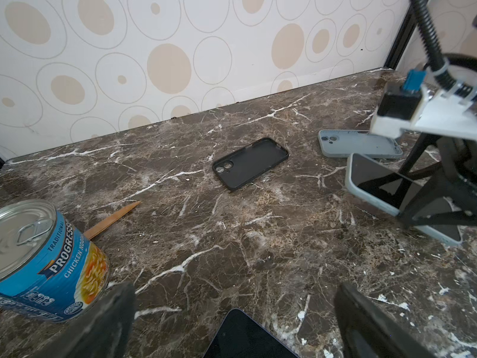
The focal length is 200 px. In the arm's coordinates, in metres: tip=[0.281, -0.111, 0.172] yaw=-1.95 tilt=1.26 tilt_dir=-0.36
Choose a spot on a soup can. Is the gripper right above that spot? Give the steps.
Soup can: at (27, 265)
Spot straight below the gripper: (240, 349)
Error right in the image ≈ -0.179 m
Error up in the image ≈ 0.044 m
Image right, in the arm's axes = (cos(yaw), sin(yaw)) = (cos(-1.95), sin(-1.95)) = (-0.370, -0.929)
Image up, in the arm's axes = (-sin(yaw), cos(yaw)) = (0.929, -0.370)
Move = error right · image right + error up · image up = -0.179 · (-0.370, -0.929) + 0.044 · (0.929, -0.370) = (0.107, 0.150) m
Target = tip + move = (0.281, -0.111) + (0.107, 0.150) = (0.388, 0.039) m
Distance to move = √(0.107² + 0.150²) = 0.184 m
Lined up (within 0.02 m)? 0.184 ≥ 0.02, so no
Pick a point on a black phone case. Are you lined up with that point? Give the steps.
Black phone case: at (262, 154)
Spot straight below the gripper: (240, 349)
Error right in the image ≈ 0.053 m
Error up in the image ≈ 0.293 m
Image right, in the arm's axes = (cos(yaw), sin(yaw)) = (cos(-1.95), sin(-1.95)) = (-0.370, -0.929)
Image up, in the arm's axes = (-sin(yaw), cos(yaw)) = (0.929, -0.370)
Move = error right · image right + error up · image up = 0.053 · (-0.370, -0.929) + 0.293 · (0.929, -0.370) = (0.253, -0.158) m
Target = tip + move = (0.281, -0.111) + (0.253, -0.158) = (0.534, -0.269) m
Distance to move = √(0.253² + (-0.158)²) = 0.298 m
Lined up (within 0.02 m)? 0.298 ≥ 0.02, so no
